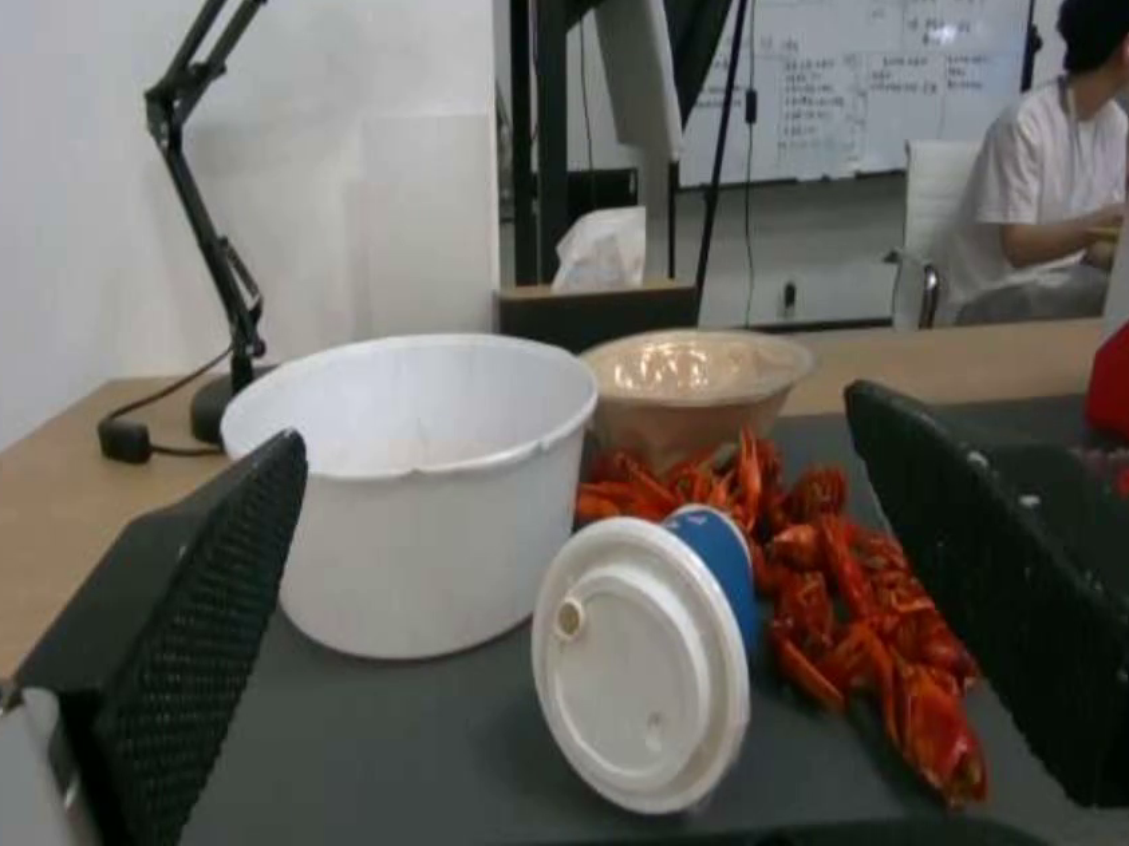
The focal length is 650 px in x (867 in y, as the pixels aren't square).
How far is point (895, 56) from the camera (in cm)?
254.4
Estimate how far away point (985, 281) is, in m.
1.845
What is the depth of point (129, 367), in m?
0.820
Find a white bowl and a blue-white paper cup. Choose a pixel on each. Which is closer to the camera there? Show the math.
White bowl: pixel (443, 439), depth ≈ 50.2 cm
Blue-white paper cup: pixel (644, 627), depth ≈ 23.9 cm
Depths: 23.9 < 50.2
Closer: blue-white paper cup
